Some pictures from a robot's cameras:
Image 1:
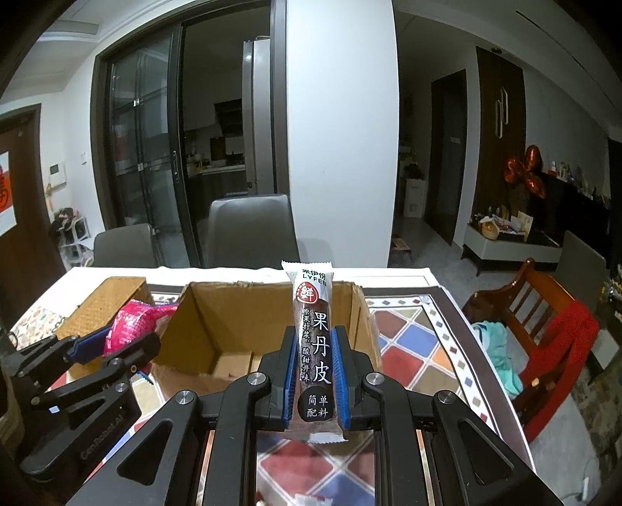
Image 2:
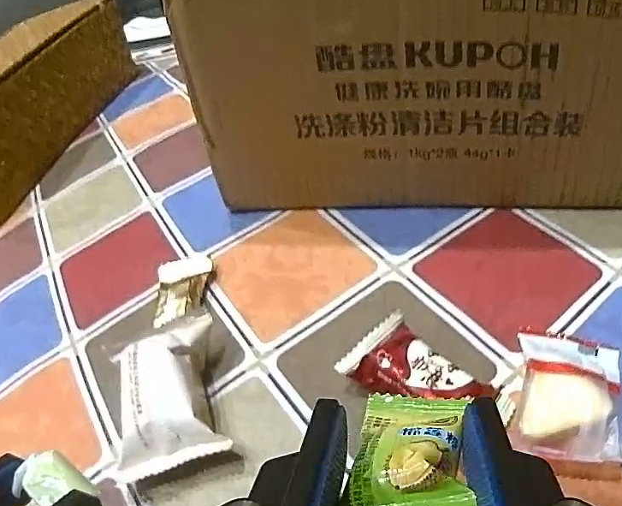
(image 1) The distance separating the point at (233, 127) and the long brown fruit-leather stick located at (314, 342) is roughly 379.3 cm.
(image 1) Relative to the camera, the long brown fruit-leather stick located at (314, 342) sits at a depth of 10.8 cm.
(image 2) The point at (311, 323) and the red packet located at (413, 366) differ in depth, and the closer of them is the red packet located at (413, 366).
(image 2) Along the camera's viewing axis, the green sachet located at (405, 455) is 11.1 cm out.
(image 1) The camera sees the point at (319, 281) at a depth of 13.4 cm.
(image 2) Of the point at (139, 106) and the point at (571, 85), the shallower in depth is the point at (571, 85).
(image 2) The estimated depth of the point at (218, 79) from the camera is 23.3 cm.
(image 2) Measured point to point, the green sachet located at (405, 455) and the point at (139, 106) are 41.9 cm apart.
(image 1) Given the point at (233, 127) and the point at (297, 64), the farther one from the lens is the point at (233, 127).
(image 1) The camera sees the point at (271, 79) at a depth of 98.4 cm.
